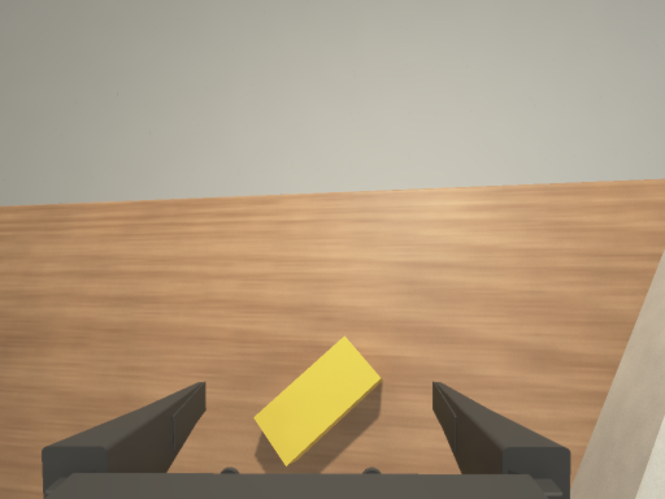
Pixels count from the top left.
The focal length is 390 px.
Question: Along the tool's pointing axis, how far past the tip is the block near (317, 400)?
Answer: Approx. 36 mm.

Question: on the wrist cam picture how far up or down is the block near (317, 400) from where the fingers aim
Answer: Nudge it 18 mm down.

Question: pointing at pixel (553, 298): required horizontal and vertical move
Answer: 132 mm to the right and 33 mm up to line up with pixel (553, 298).

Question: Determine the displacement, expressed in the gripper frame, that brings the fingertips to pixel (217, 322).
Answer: Looks like 70 mm to the left, 12 mm up and 84 mm forward.

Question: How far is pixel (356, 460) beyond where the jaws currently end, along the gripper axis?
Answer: Looks like 40 mm.

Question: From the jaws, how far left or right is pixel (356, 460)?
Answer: 18 mm to the right or so.

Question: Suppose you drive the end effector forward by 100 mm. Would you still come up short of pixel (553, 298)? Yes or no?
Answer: No.

